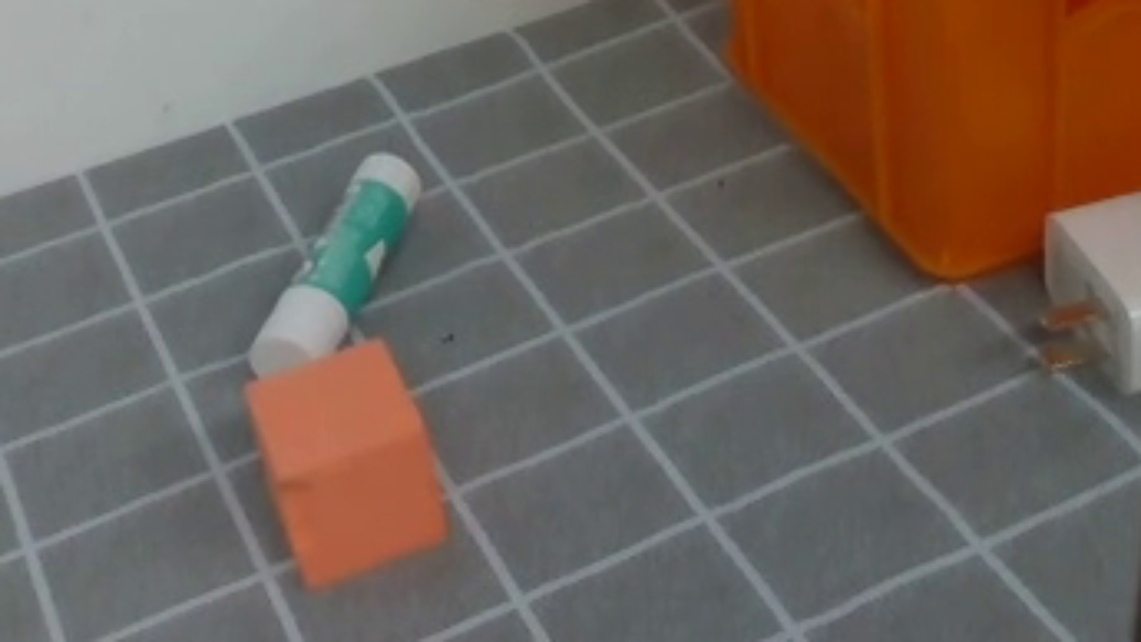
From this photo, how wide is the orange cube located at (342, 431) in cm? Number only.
3.6
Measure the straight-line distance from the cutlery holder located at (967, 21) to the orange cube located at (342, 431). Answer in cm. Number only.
18.1
